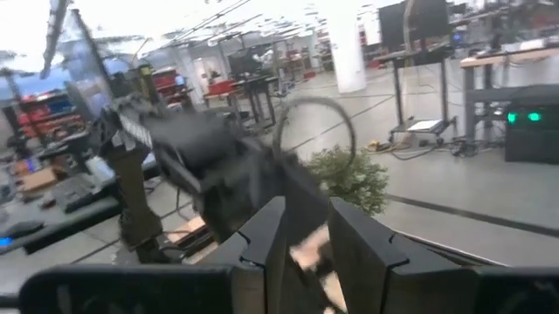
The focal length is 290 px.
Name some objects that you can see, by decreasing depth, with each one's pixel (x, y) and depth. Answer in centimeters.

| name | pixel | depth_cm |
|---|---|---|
| black rolling cart | [252, 87] | 509.8 |
| red storage bin | [225, 86] | 498.3 |
| black monitor | [241, 62] | 492.8 |
| red storage bin | [164, 80] | 470.6 |
| cardboard box | [31, 183] | 371.1 |
| red storage bin | [36, 114] | 368.5 |
| white paper sheet | [425, 125] | 324.3 |
| black rolling cart | [419, 33] | 286.8 |
| black monitor | [426, 18] | 278.1 |
| wooden workbench | [488, 93] | 250.1 |
| black equipment box | [532, 135] | 220.6 |
| black equipment box | [74, 193] | 112.7 |
| green leafy plant | [363, 185] | 51.7 |

